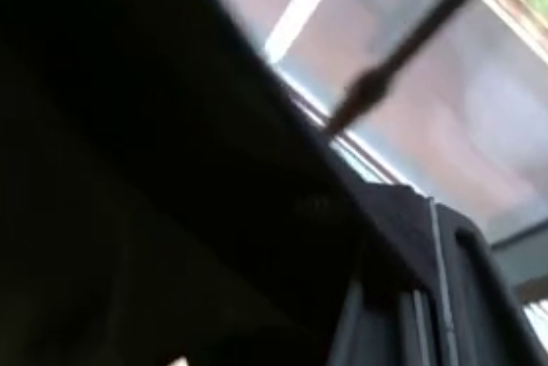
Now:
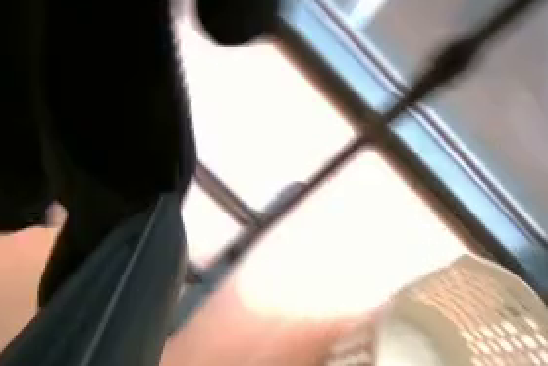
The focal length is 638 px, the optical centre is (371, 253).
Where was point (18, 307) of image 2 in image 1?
out of view
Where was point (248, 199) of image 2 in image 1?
hidden
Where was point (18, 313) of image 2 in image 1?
out of view
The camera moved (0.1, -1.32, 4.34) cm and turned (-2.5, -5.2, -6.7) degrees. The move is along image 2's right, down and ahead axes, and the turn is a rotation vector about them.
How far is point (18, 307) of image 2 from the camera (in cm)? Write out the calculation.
Match in image 1: out of view, so can't triangulate
Depth by eye ≈ 104.1 cm
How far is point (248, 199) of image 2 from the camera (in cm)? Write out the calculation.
Match in image 1: hidden, so can't triangulate
Depth by eye ≈ 125.2 cm
